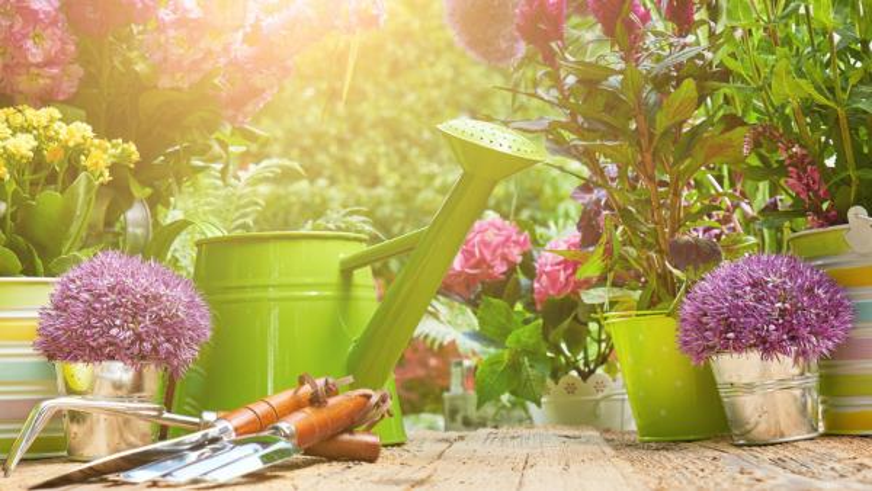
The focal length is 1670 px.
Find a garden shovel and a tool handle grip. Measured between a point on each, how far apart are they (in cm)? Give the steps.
Garden shovel: pixel (275, 442), depth ≈ 127.0 cm
Tool handle grip: pixel (276, 407), depth ≈ 134.9 cm
Offset across the image ≈ 2.0 cm
Depth offset = 134.9 − 127.0 = 7.9 cm
Total distance = √(offset across the image² + depth offset²) = √(2.0² + 7.9²) = 8.1 cm
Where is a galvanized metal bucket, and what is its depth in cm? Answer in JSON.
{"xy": [768, 398], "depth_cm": 141.9}
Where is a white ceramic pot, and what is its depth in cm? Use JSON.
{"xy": [584, 404], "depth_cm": 187.2}
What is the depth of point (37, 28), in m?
1.57
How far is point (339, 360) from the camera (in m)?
1.53
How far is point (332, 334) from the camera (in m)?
1.53
